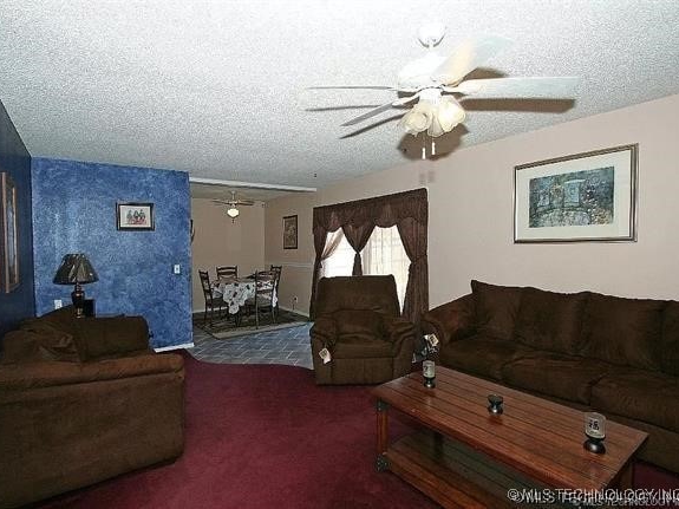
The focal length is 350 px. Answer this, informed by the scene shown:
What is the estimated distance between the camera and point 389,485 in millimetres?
2187

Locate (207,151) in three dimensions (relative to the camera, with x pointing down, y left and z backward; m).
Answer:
(-1.21, 1.55, -4.19)

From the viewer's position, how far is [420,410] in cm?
211

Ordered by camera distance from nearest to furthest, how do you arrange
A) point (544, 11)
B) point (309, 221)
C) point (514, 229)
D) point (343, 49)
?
point (544, 11) → point (343, 49) → point (514, 229) → point (309, 221)

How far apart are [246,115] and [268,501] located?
2835 millimetres

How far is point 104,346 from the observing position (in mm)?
3492

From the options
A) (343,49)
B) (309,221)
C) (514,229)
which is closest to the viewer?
(343,49)

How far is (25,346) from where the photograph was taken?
87.6 inches

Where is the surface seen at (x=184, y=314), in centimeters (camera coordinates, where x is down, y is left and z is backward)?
(91, 233, -537)

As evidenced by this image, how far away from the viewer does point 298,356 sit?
15.7 ft

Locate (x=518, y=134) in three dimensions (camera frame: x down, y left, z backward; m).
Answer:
(-1.30, -1.93, -3.77)

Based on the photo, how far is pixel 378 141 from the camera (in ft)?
12.8

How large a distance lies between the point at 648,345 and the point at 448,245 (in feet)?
7.40

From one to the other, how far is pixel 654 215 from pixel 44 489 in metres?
4.72

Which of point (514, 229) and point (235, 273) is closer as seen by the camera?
point (514, 229)

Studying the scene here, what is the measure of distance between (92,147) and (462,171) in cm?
428

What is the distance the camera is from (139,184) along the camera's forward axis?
16.4 feet

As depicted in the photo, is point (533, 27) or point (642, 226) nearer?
point (533, 27)

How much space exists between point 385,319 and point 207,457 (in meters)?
2.26

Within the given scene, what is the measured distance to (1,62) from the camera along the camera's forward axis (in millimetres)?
2145

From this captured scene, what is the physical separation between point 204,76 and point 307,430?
2724mm

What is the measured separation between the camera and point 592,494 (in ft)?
4.58
